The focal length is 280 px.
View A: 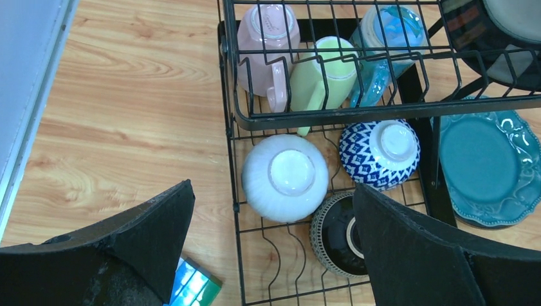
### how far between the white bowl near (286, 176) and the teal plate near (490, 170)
around 350 millimeters

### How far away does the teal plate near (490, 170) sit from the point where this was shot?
around 430 millimeters

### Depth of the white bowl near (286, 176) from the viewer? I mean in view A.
around 317 millimeters

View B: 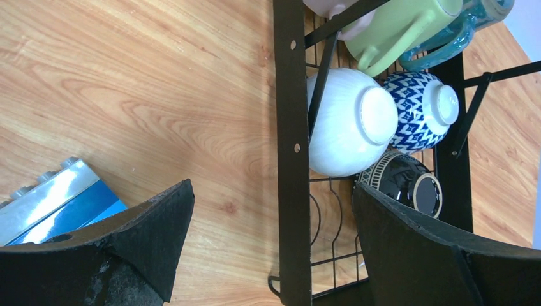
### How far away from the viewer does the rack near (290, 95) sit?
around 255 millimeters

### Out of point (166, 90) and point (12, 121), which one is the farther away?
point (166, 90)

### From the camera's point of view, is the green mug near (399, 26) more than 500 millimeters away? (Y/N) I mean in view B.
N

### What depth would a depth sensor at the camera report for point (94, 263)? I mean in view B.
around 66 millimeters

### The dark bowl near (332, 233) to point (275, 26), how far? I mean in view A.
around 248 millimeters

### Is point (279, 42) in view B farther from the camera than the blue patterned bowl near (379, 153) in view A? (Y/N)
N

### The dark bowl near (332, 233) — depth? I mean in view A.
around 331 millimeters

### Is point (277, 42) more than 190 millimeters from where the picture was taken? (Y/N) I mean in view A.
Y

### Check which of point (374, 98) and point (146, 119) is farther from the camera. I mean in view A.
point (146, 119)

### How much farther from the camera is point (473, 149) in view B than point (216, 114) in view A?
105 millimeters

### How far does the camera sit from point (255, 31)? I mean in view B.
around 298 millimeters

